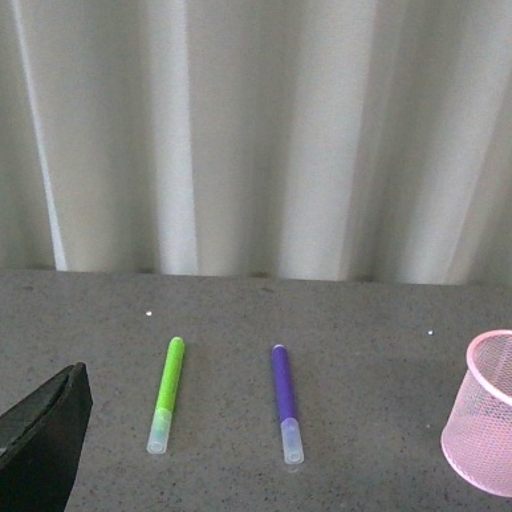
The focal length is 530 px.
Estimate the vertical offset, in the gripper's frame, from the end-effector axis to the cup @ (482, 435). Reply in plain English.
Around 22.8 cm down, I think.
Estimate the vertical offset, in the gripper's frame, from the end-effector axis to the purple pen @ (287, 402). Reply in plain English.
Around 26.3 cm down, I think.
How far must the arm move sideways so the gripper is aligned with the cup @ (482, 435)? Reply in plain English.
Should be 16.3 cm right.
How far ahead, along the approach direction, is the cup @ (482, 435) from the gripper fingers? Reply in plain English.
20.1 cm in the pointing direction.
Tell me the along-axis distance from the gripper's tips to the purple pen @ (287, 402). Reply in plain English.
Around 27.3 cm forward.
